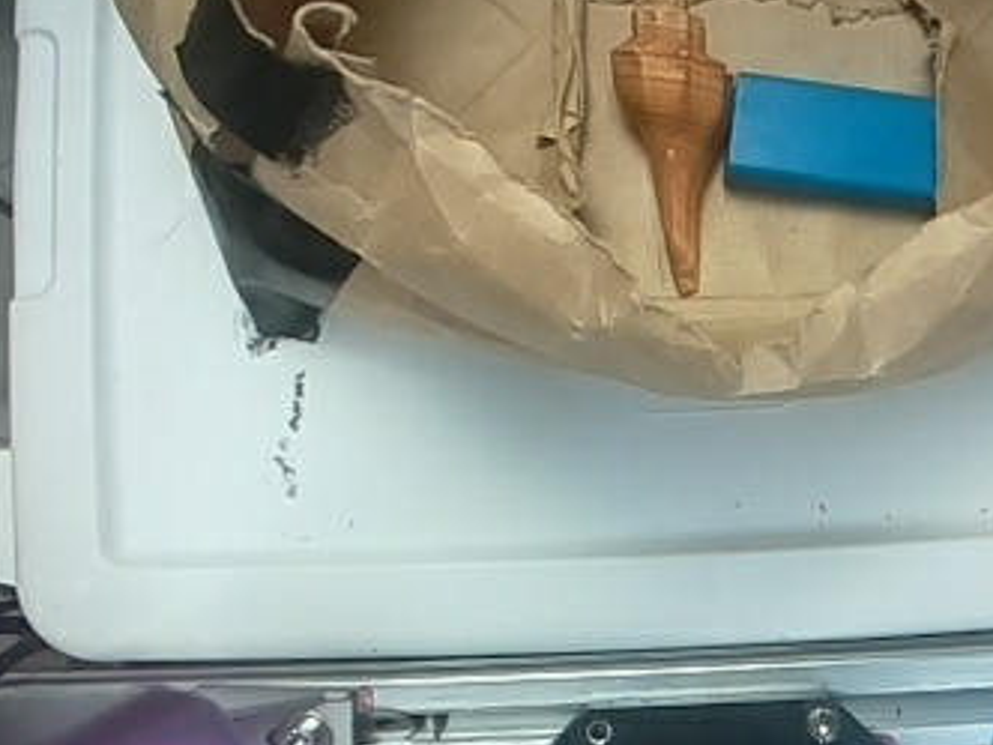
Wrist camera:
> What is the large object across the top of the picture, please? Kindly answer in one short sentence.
It is a crumpled brown paper bag.
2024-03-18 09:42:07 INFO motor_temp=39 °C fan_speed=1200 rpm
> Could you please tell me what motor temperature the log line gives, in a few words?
39 °C
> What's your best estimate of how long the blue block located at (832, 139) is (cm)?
about 6.0 centimeters
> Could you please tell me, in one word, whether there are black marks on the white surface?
Yes
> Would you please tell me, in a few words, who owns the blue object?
The photo can't tell me that.
